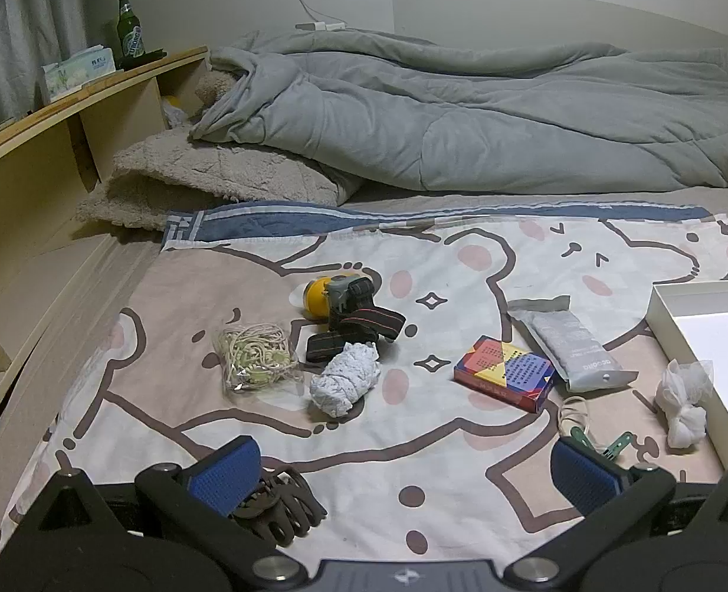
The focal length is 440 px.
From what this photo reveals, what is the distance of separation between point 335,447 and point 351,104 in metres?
0.630

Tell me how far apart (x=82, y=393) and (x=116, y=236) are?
457 mm

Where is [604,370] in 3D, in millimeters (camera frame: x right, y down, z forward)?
(230, 69, 375)

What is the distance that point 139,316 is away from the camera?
522 mm

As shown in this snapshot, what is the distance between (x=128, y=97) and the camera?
2.985 ft

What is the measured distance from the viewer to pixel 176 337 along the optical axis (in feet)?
1.669

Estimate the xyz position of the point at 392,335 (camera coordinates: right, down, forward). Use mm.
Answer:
(28, 40, 448)

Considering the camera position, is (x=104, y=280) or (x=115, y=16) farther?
(x=115, y=16)

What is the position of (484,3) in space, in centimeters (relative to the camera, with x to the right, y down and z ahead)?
(32.0, -86.1, 104.0)

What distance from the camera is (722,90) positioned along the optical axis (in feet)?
2.781

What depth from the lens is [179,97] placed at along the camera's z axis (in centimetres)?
116.9

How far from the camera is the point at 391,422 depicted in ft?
1.298

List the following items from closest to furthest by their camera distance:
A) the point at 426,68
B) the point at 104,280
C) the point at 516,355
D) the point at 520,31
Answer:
the point at 516,355
the point at 104,280
the point at 426,68
the point at 520,31

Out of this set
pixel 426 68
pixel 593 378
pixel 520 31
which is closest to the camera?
pixel 593 378

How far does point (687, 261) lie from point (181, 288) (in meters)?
0.752

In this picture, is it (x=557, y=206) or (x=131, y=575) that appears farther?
(x=557, y=206)

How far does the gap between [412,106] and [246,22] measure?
711mm

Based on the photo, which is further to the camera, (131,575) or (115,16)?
(115,16)

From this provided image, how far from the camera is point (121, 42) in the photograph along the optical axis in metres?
1.008

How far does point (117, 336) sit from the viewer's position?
1.578 ft

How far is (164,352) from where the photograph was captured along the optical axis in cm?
48.6

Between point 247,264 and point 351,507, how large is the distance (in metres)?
0.405

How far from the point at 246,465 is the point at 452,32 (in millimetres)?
1308
